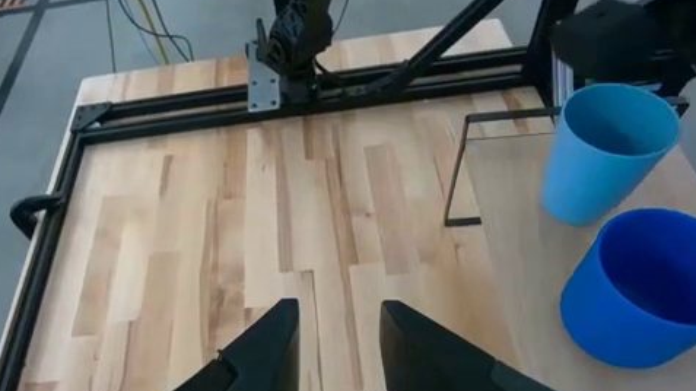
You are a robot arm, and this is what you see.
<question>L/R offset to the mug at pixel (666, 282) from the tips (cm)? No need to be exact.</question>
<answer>26 cm to the right</answer>
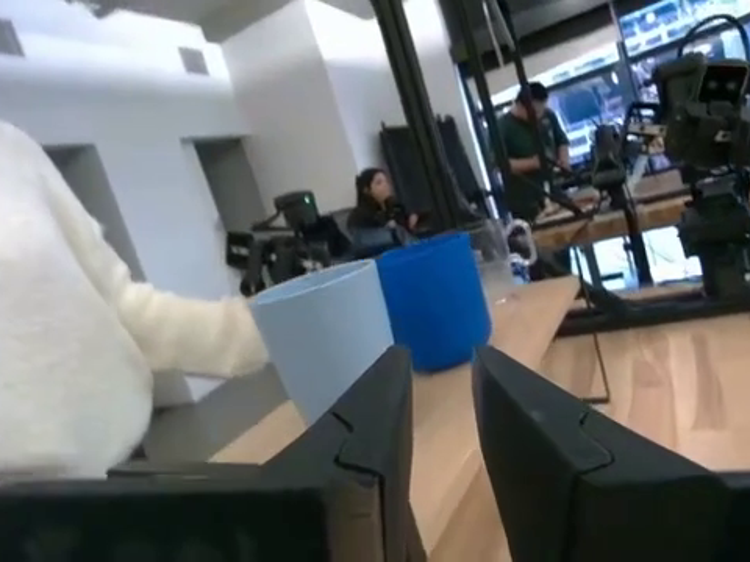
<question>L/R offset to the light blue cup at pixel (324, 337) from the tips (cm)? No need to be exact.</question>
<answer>5 cm to the left</answer>
